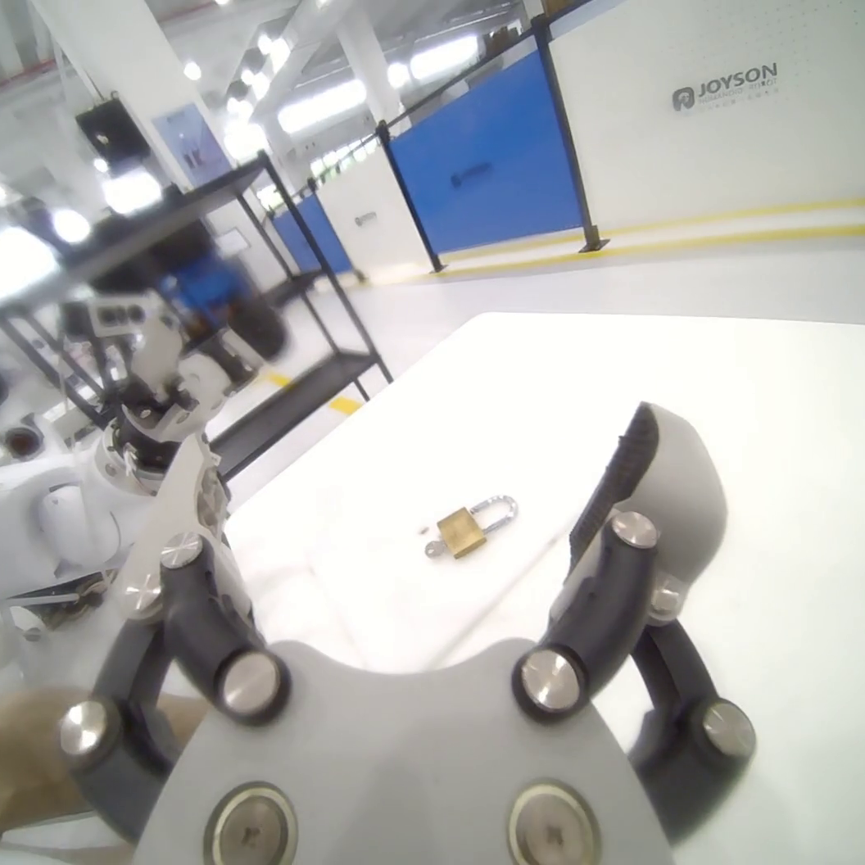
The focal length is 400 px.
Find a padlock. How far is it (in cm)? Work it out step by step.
Position in the image: (459, 530)
Edge pixels: (426, 553), (514, 501)
Size in the image = sqrt((514 - 426)^2 + (553 - 501)^2) = 102 px
Real size ≈ 9.7 cm
Distance = focal length * real size / size in the image = 400 * 9.7 / 102 = 38.0 cm
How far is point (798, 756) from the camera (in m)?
0.171
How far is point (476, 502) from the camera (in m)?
0.398
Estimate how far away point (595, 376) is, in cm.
46.9
